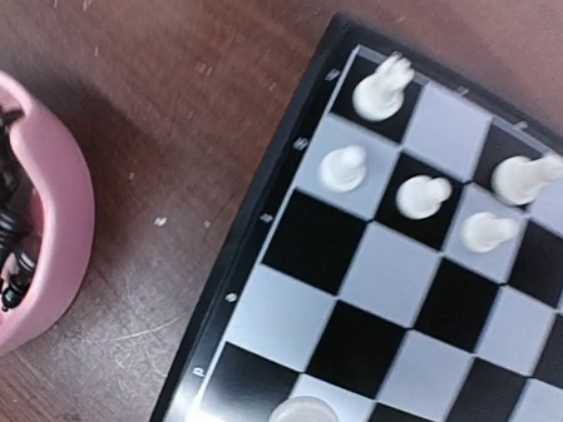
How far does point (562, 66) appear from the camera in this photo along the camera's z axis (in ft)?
0.604

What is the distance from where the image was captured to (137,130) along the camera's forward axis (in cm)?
17.7

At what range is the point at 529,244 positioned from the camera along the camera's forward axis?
0.158m

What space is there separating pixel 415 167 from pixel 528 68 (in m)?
0.095

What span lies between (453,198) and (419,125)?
3.2cm

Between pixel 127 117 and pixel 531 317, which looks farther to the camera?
pixel 127 117

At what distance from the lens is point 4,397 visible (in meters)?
0.164

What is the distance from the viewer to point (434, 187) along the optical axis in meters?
0.152

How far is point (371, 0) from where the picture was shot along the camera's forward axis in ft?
0.607

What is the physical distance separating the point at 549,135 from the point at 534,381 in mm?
110

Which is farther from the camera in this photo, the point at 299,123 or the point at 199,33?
the point at 199,33

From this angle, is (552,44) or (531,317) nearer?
(531,317)

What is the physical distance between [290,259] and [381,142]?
0.058 m

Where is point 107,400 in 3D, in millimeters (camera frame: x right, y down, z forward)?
(-78, 83, 165)

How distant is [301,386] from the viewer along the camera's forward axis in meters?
0.152

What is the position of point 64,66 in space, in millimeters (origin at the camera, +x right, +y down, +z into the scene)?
(-105, -70, 180)

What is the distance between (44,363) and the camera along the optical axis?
0.546 ft

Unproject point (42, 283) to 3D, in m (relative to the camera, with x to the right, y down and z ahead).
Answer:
(-0.083, 0.024, 0.130)

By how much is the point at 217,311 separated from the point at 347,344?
51 mm

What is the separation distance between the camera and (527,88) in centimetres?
18.2

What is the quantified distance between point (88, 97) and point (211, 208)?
80 millimetres
